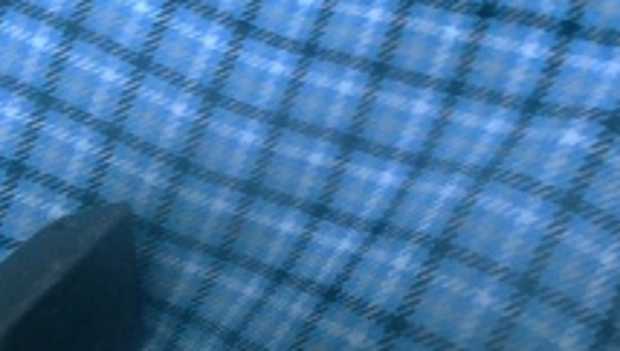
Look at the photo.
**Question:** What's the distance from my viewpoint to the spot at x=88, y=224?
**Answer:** It's 3.5 inches away.

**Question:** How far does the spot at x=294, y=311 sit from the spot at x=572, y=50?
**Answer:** It's about 2.0 inches.

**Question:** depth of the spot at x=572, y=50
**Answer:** Maybe 3.2 inches.

